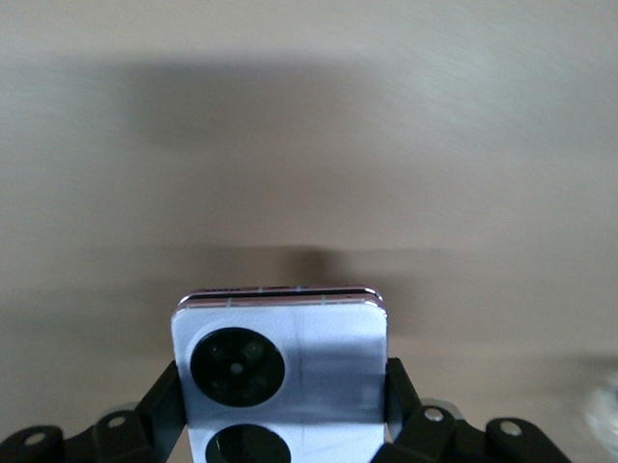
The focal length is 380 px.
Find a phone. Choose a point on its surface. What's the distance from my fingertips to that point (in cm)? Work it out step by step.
Where the fingertips would meet: at (286, 368), depth: about 16.4 cm
Phone: at (282, 364), depth: about 12.8 cm
Forward = object depth - fingertip depth = 12.8 - 16.4 = -3.6 cm
Right of the fingertips: about 0.1 cm
Down from the fingertips: about -1.5 cm
Straight-line distance = sqrt(forward^2 + right^2 + down^2) = sqrt((-3.6)^2 + 0.1^2 + (-1.5)^2) = 3.9 cm
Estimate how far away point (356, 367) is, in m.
0.130
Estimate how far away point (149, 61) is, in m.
0.150
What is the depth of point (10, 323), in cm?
19.4
